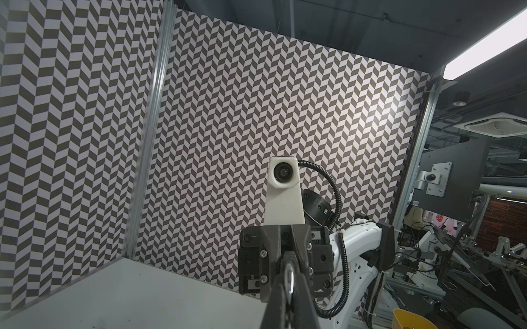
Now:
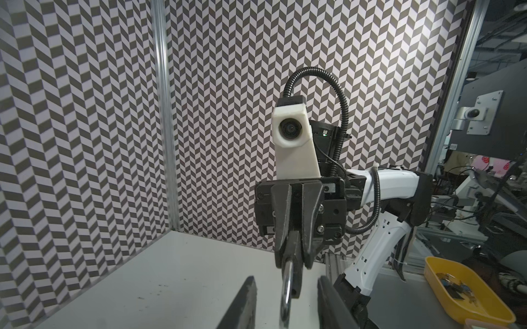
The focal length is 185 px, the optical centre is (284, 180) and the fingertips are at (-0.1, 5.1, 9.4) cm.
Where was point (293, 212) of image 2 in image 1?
[282, 253]
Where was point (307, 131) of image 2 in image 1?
[296, 175]
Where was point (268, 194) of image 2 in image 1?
[256, 236]
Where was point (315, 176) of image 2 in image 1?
[300, 222]
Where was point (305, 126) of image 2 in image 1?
[295, 170]
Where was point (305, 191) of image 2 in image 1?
[294, 231]
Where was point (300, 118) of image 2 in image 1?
[293, 162]
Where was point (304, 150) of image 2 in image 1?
[292, 193]
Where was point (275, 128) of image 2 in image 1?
[271, 170]
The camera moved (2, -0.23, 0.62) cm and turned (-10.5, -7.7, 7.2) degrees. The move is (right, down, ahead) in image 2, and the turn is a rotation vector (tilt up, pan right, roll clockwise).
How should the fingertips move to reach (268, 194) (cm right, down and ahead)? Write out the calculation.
In image 1: (256, 236)
Lens distortion: small
Without the rotation = (256, 236) rotated by (10.5, 7.7, -7.2) degrees = (286, 202)
Shift in x = 286 - 268 = 18 px
Pixels from centre = 286 - 284 = 2 px
Depth = (focal length * move right - pixels from centre * move ahead) / shift = (185 * 2 - 2 * 0.62) / 18 = (370 - 1.24) / 18 = 368.76 / 18 = 20.5 cm
Right of the camera = (x - centre x) * depth / focal length = (268 - 284) * 20.5 / 185 = -1.8 cm
Down from the camera = (y - centre y) * depth / focal length = (194 - 180) * 20.5 / 185 = 1.6 cm
From the fingertips = (right, down, depth) - fingertips = (-1.8, 1.6, 20.5) - (-0.1, 5.1, 9.4) = (-1.7, -3.5, 11.1) cm
Would the fingertips close on that exact spot? no
